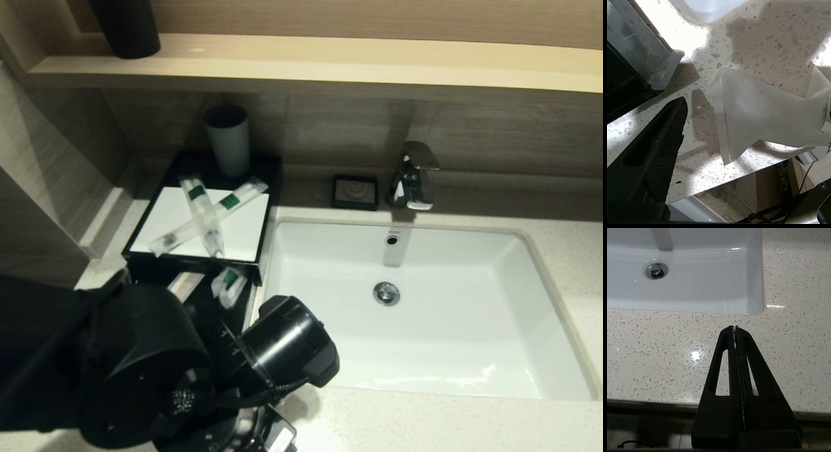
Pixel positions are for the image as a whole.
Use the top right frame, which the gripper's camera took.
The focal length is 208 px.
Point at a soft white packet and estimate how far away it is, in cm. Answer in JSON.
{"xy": [767, 117], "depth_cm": 15.4}
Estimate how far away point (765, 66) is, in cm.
14.0
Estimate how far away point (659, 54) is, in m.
0.12
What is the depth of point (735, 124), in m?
0.16
